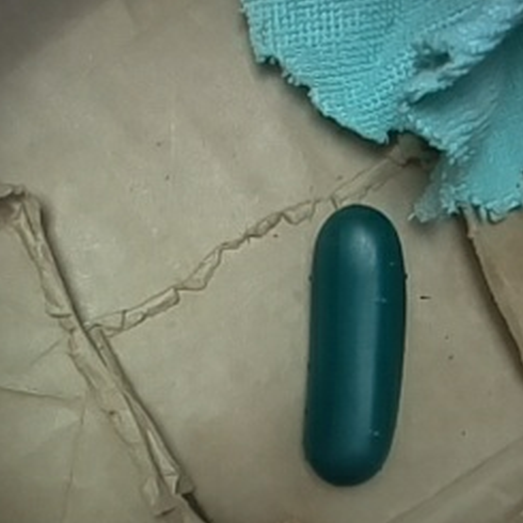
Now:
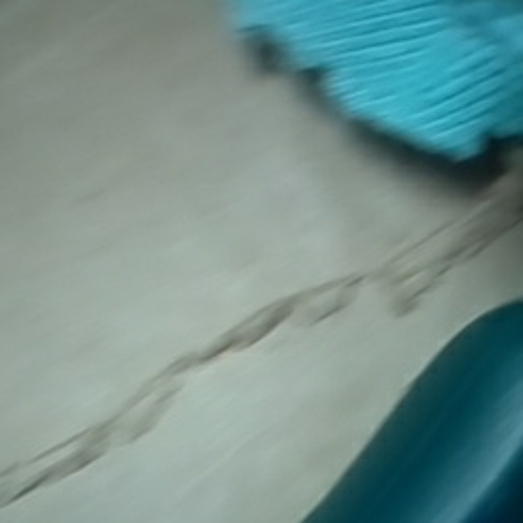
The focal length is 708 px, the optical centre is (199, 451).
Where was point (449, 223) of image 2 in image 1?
[366, 169]
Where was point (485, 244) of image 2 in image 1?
[384, 181]
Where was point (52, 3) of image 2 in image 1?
[130, 13]
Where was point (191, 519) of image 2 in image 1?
[232, 335]
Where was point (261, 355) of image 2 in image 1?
[266, 243]
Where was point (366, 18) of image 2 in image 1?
[331, 58]
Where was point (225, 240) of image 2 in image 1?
[244, 175]
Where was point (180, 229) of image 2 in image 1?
[217, 167]
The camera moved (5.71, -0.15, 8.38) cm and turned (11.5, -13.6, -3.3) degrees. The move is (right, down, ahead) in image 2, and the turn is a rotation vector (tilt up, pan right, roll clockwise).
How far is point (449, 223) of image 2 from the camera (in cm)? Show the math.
Same point in image 1: (366, 169)
Lens distortion: small
With the camera's turn undone = (366, 169) rotated by (-11.5, 13.6, 3.3) degrees = (555, 321)
Disparity in x = 555 - 449 = 106 px
Pixels from centre = 555 - 199 = 356 px
Depth = (focal length * move right - pixels from centre * move ahead) / disparity = (708 * 5.71 - 356 * 8.38) / 106 = (4042.68 - 2983.28) / 106 = 1059.4 / 106 = 10.0 cm
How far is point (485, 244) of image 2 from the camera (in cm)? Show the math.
Same point in image 1: (384, 181)
Lens distortion: small
With the camera's turn undone = (384, 181) rotated by (-11.5, 13.6, 3.3) degrees = (576, 333)
Disparity in x = 576 - 485 = 91 px
Pixels from centre = 576 - 199 = 377 px
Depth = (focal length * move right - pixels from centre * move ahead) / disparity = (708 * 5.71 - 377 * 8.38) / 91 = (4042.68 - 3159.26) / 91 = 883.42 / 91 = 9.7 cm
